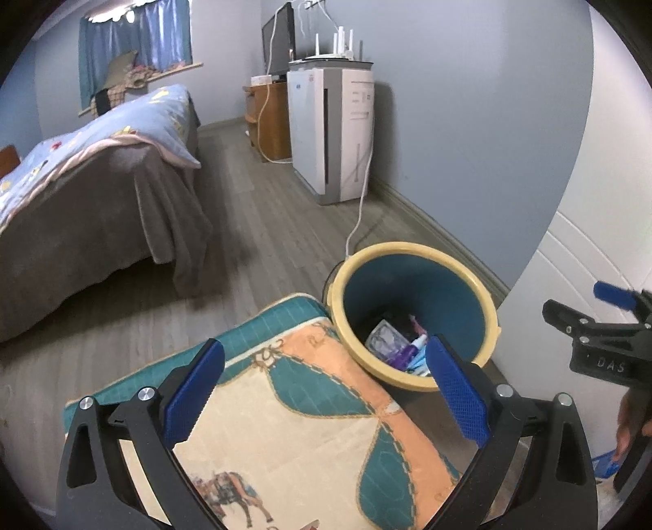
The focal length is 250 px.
Find the distance between the rug near (294, 412) and the camera. Give it in centimetres. Number only.
26.0
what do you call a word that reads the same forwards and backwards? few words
a palindrome
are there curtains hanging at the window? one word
Yes
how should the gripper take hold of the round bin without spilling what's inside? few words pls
pinch the rim, keep it upright
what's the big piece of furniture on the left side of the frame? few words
a bed
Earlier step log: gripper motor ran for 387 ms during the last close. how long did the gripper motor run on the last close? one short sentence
It ran for 387 ms.
